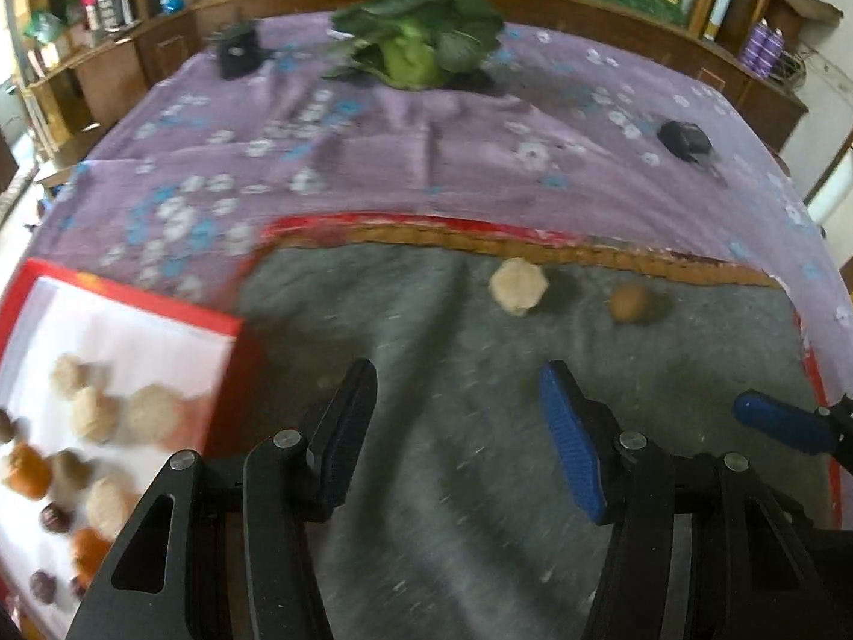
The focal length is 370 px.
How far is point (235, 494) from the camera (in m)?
0.061
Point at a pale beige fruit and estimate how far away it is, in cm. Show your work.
Pixel: (517, 285)
Endpoints: (500, 307), (535, 264)
Span in pixels = sqrt((535 - 500)^2 + (307 - 264)^2) = 55 px
True span: about 2.7 cm
Distance = focal length * true span / span in pixels = 370 * 2.7 / 55 = 18.2 cm
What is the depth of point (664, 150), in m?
0.312
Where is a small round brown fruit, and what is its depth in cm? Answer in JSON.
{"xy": [629, 302], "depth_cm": 17.5}
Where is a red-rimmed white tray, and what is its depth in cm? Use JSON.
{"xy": [230, 369], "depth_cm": 12.5}
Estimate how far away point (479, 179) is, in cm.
24.1
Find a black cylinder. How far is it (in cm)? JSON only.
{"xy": [238, 50], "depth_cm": 30.7}
